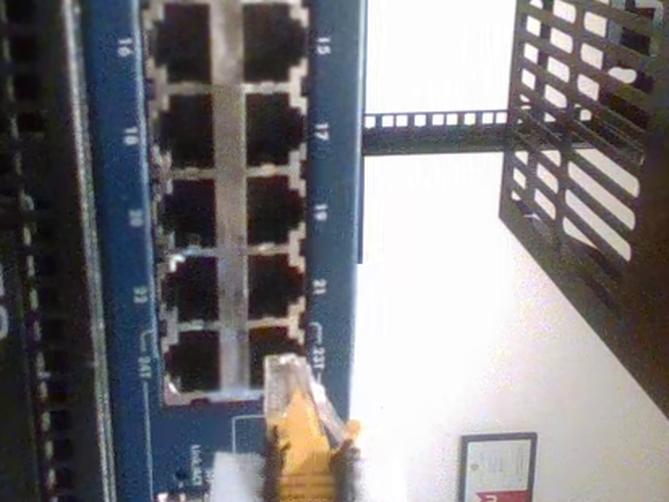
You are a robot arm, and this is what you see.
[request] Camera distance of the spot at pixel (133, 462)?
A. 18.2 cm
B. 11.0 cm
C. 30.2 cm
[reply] A
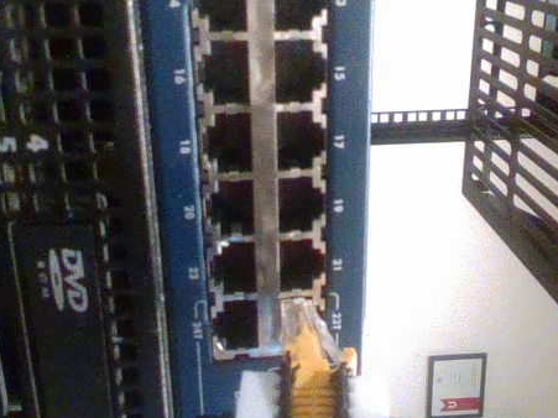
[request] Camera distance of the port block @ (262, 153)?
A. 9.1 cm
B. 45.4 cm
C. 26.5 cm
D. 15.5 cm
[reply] D
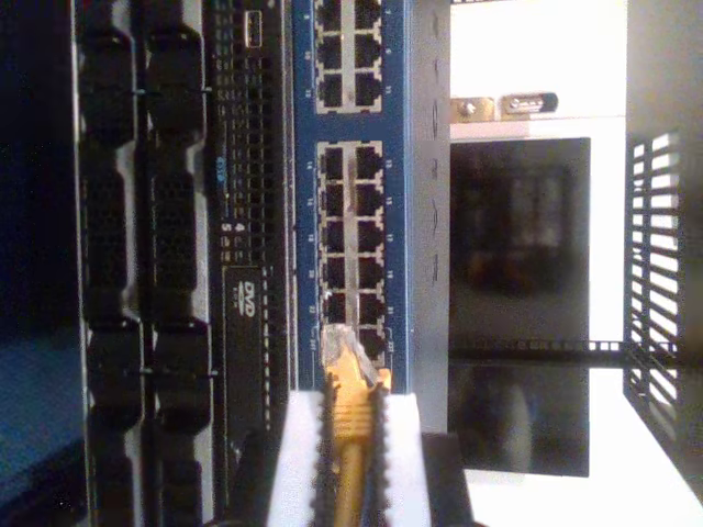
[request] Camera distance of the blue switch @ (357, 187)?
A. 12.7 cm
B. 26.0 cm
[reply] B
